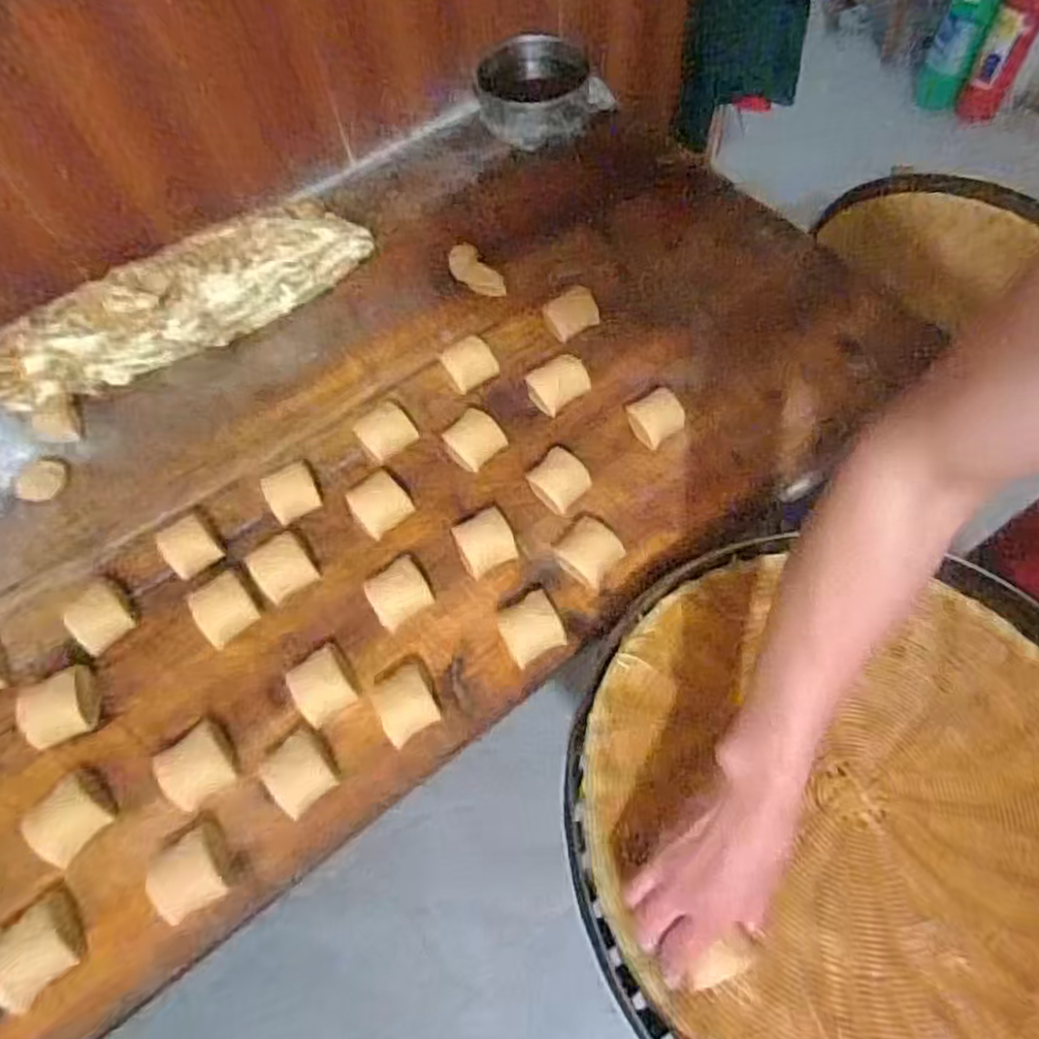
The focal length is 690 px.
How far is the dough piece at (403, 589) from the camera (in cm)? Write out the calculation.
Opposite edges: (373, 612), (423, 575)
Actual span ≈ 6.1 cm
Span in the image = √((423 − 373)² + (612 − 575)²) = 62 px
Depth = focal length × actual span / span in the image = 690 × 6.1 / 62 = 67.9 cm
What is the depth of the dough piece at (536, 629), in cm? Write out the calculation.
Opposite edges: (516, 602), (545, 655)
Actual span ≈ 5.8 cm
Span in the image = √((545 − 516)² + (655 − 602)²) = 60 px
Depth = focal length × actual span / span in the image = 690 × 5.8 / 60 = 66.7 cm
